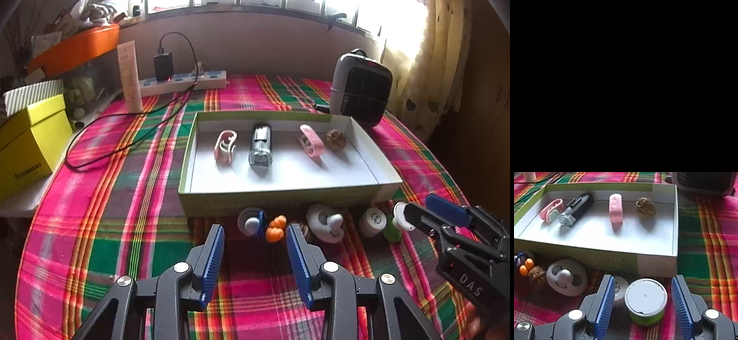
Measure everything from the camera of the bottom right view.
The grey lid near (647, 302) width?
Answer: 0.034 m.
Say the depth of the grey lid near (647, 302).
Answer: 0.135 m.
